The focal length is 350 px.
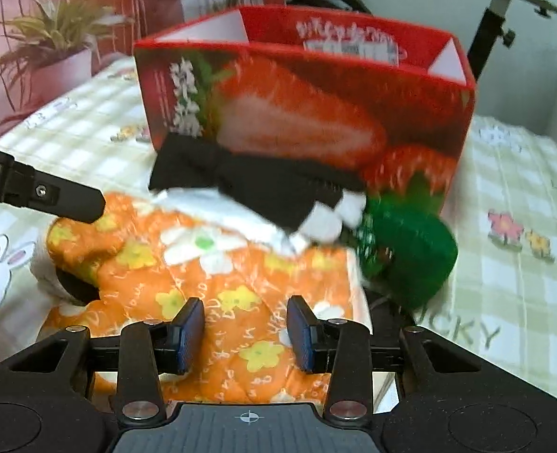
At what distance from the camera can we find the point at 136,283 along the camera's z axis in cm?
15.7

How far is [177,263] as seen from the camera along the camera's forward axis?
17.4 cm

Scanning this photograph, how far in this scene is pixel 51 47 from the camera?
1.723ft

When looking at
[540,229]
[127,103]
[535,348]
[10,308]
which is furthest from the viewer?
[127,103]

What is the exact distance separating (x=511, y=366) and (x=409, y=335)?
0.17 m

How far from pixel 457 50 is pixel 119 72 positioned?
1.959ft

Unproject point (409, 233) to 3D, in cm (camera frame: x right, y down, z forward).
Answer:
(8.3, 0.5, 21.3)

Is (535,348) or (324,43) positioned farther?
(324,43)

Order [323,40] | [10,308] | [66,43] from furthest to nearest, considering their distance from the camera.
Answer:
[66,43] > [323,40] > [10,308]

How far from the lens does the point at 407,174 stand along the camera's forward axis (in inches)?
10.65

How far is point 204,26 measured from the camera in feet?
1.24

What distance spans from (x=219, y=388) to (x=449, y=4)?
134.5 centimetres

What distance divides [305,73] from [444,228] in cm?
15.0

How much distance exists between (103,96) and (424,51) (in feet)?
1.63

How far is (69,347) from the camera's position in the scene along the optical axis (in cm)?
7.1

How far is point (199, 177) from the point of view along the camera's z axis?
0.30 metres

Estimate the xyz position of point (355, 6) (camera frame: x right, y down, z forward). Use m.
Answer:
(0.261, -0.698, 0.954)

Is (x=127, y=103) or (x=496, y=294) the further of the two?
(x=127, y=103)

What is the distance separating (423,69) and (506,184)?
0.586 ft

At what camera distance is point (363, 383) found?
65mm

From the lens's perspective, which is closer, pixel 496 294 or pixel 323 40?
pixel 496 294

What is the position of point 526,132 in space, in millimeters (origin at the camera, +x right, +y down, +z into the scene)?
(407, -149, 455)

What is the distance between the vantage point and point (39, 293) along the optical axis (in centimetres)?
23.1
